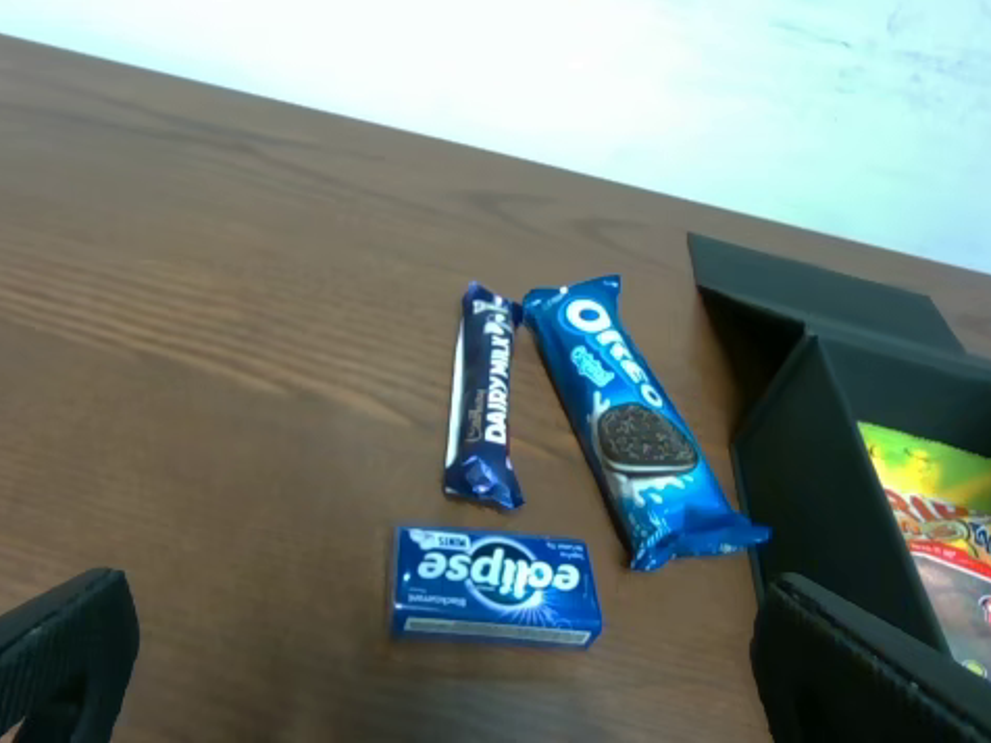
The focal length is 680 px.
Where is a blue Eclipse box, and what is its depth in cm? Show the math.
Position in the image: (498, 587)
Opposite edges: (394, 579), (595, 594)
Size in pixels = sqrt((595 - 394)**2 + (594 - 579)**2) = 202 px
Physical size ~ 7.5 cm
Distance from the camera = focal length * physical size / size in pixels = 680 * 7.5 / 202 = 25.2 cm
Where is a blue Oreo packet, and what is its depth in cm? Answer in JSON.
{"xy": [677, 521], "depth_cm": 27.0}
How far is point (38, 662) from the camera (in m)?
0.07
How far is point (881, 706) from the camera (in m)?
0.07
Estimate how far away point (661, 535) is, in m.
0.27
